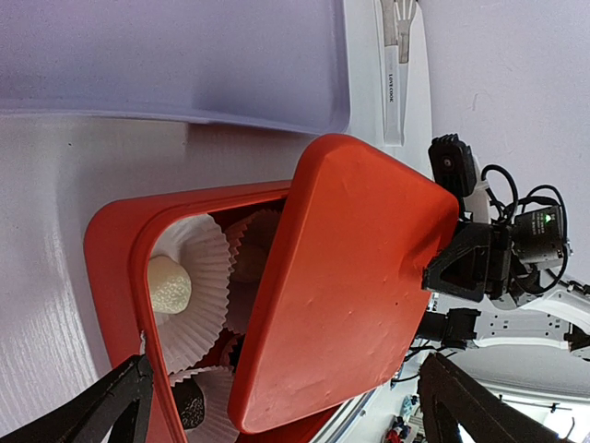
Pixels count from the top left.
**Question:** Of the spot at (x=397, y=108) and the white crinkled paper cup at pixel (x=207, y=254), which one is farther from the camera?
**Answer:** The spot at (x=397, y=108).

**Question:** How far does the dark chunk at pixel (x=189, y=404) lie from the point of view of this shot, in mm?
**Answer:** About 156 millimeters.

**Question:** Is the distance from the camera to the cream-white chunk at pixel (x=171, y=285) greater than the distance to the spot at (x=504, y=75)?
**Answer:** No.

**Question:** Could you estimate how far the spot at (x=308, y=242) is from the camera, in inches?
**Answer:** About 5.6 inches.

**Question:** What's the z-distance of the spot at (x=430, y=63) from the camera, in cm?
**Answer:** About 68.1 centimeters.

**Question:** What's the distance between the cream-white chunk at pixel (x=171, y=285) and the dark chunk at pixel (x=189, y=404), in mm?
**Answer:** About 78 millimeters.

